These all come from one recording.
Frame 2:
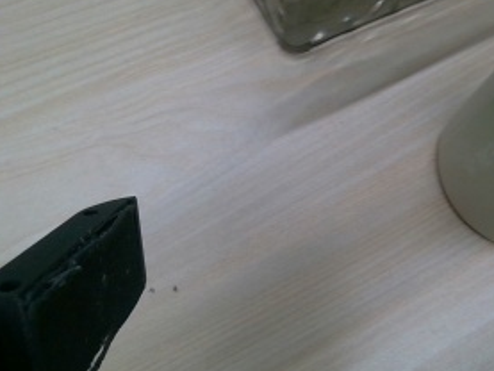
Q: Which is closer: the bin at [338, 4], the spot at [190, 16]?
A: the bin at [338, 4]
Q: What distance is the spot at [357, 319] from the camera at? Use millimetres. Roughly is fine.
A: 158 mm
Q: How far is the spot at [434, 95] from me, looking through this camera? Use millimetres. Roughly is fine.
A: 187 mm
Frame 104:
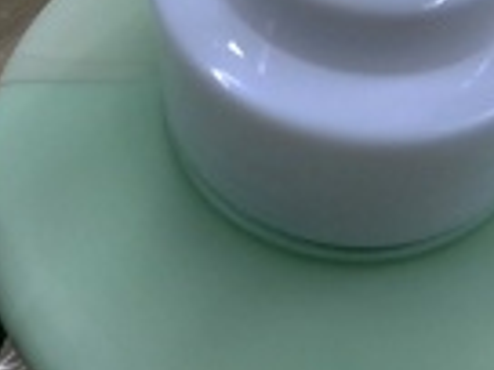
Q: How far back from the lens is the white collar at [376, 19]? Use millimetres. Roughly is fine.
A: 58 mm
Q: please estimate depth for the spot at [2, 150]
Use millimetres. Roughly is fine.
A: 87 mm
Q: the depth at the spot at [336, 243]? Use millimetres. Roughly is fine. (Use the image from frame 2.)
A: 169 mm
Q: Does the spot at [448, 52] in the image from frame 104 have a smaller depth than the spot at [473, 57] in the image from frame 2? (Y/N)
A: Y
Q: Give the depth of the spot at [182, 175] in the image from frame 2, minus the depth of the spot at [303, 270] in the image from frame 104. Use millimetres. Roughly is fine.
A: 104 mm
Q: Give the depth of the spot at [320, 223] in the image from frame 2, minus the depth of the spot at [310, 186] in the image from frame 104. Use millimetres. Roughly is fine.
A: 103 mm
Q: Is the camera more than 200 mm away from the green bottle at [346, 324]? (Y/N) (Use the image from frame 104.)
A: N
